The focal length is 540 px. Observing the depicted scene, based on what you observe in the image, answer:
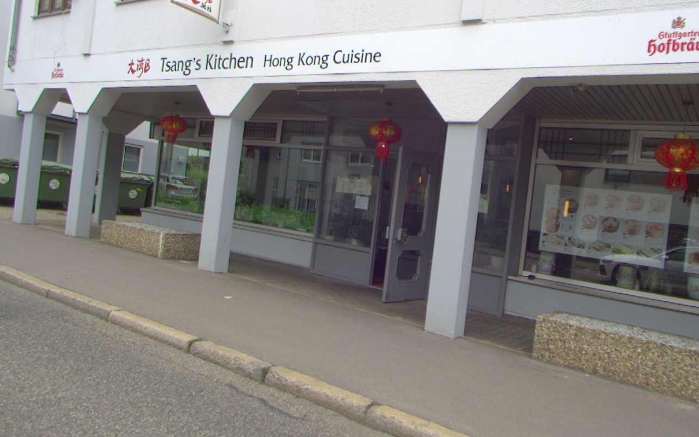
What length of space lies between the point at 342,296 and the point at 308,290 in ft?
1.69

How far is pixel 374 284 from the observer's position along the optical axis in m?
10.1

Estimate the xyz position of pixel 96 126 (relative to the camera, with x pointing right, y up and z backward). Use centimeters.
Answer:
(-512, 182, -1158)

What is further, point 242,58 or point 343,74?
point 242,58

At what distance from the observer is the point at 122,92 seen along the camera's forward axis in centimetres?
1131

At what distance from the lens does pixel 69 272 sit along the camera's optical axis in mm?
7786

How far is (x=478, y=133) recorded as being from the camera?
20.2 ft

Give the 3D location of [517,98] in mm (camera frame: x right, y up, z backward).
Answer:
(1946, 1343, -6079)

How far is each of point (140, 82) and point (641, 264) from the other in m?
8.99

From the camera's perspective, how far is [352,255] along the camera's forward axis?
10.2 metres

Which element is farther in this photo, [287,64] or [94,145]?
[94,145]

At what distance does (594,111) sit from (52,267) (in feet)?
25.9

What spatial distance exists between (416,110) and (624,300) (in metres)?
4.45

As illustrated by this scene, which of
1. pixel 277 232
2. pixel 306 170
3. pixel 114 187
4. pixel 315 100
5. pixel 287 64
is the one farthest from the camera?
pixel 306 170

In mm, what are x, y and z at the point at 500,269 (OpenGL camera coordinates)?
(2477, -812, -8622)

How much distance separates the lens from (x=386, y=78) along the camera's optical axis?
6.94 meters

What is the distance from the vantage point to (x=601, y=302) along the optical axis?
7414 millimetres

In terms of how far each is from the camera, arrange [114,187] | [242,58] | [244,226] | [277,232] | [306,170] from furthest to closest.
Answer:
[306,170] > [114,187] > [244,226] > [277,232] > [242,58]

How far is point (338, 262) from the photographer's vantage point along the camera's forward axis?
10348 millimetres

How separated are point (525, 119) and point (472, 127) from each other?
7.86ft

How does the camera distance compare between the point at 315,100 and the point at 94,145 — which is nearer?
the point at 315,100

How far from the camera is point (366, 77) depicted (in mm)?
7131

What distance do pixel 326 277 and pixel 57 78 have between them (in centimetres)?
717
